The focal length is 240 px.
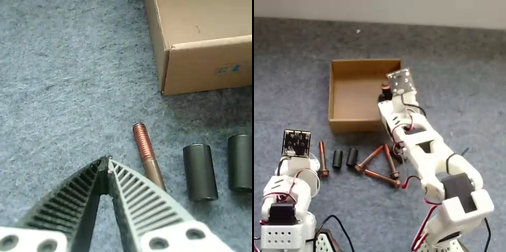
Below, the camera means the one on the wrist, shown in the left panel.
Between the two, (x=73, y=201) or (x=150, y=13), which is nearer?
(x=73, y=201)

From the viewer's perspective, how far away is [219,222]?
149 mm

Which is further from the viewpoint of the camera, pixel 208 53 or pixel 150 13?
pixel 150 13

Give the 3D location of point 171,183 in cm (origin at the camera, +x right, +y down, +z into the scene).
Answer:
(3.1, 3.9, 16.0)

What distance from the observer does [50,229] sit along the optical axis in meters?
0.080

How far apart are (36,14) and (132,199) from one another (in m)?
0.213

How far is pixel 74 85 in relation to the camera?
196 mm

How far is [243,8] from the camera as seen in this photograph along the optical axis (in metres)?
0.211

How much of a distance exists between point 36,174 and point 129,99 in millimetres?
88

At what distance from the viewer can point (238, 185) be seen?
143 millimetres

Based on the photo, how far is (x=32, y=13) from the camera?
23.2 cm

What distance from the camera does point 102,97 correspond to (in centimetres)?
19.0

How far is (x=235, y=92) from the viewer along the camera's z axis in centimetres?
18.2

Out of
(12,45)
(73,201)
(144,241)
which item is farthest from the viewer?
(12,45)

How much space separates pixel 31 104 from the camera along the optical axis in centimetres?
19.2

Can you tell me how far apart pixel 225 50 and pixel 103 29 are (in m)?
0.119

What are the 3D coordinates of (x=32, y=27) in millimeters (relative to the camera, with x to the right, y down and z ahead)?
(-89, -94, 225)

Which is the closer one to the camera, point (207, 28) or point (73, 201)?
point (73, 201)

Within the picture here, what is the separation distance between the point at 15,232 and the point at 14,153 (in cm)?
11.5

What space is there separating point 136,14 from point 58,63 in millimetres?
86

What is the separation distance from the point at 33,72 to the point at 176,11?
13.8cm

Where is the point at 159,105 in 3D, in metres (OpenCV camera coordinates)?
(0.026, -0.016, 0.183)

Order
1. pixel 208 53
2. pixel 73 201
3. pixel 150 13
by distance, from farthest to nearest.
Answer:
pixel 150 13 > pixel 208 53 > pixel 73 201
